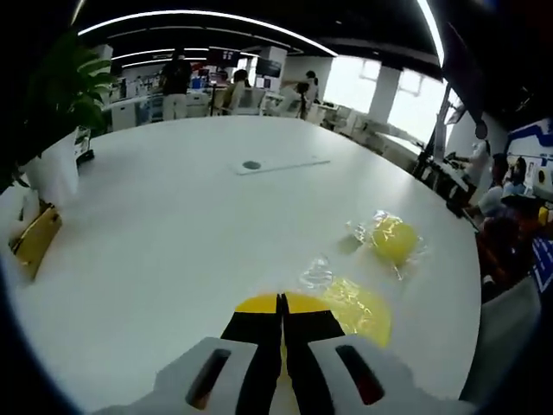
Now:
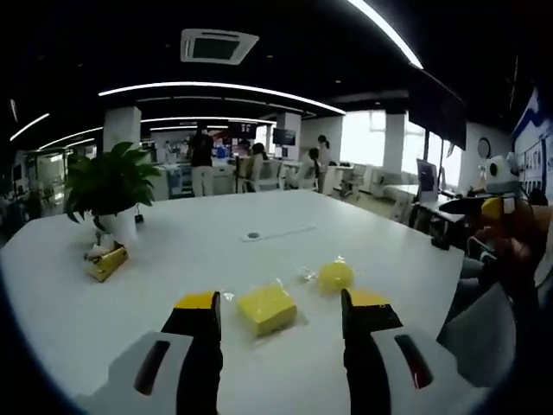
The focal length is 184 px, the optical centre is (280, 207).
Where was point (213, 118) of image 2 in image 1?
[191, 48]
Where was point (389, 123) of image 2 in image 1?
[382, 74]
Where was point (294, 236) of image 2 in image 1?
[309, 170]
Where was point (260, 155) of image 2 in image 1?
[242, 82]
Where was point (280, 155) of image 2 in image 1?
[262, 85]
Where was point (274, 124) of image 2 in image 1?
[256, 57]
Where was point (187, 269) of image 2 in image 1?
[147, 233]
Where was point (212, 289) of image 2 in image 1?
[200, 277]
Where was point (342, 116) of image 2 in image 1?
[332, 58]
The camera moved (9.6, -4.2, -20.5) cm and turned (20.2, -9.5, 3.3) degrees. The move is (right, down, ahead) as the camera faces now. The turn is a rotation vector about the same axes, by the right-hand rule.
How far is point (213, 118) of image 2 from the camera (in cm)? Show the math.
Same point in image 1: (191, 48)
Lens distortion: too large to triangulate
Depth ≈ 568.9 cm
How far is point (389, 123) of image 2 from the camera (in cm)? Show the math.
Same point in image 1: (382, 74)
Lens distortion: too large to triangulate
Depth ≈ 419.7 cm
